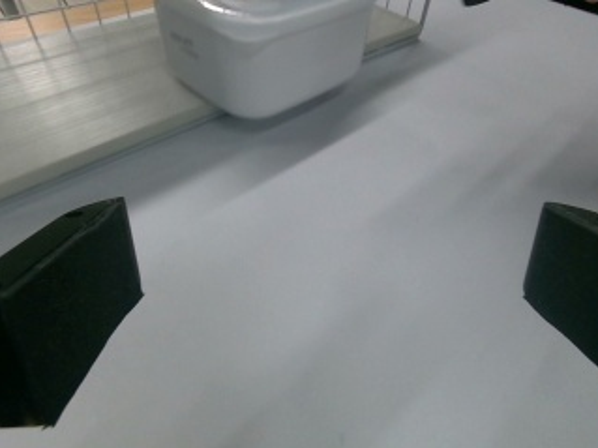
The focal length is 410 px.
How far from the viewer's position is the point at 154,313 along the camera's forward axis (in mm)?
179

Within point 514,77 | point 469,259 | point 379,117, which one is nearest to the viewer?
point 469,259

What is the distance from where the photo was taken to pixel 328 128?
280 millimetres

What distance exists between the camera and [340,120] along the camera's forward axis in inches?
11.33

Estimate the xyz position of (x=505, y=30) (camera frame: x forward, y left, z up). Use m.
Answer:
(0.416, -0.213, 0.200)

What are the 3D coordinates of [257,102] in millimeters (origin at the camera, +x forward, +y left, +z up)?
(241, 24, 72)

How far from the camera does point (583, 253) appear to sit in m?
0.077

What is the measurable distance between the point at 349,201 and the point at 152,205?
11.0cm

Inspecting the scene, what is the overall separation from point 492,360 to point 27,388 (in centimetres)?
17.0

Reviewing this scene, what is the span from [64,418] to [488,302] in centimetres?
18.5

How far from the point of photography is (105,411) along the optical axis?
0.495 ft

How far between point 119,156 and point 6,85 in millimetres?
103

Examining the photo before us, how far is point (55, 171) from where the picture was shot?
22.1 cm

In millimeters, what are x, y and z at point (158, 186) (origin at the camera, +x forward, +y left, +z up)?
(233, 80, 21)

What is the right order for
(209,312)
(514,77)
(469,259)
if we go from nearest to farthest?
(209,312) < (469,259) < (514,77)

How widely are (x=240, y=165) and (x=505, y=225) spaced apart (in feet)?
0.518

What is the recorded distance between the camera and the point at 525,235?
0.734 feet

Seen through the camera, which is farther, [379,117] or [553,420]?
[379,117]

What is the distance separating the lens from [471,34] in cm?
40.3

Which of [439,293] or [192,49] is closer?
[439,293]

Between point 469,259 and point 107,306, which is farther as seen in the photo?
point 469,259

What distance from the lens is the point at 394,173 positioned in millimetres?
253

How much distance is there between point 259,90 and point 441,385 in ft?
0.585
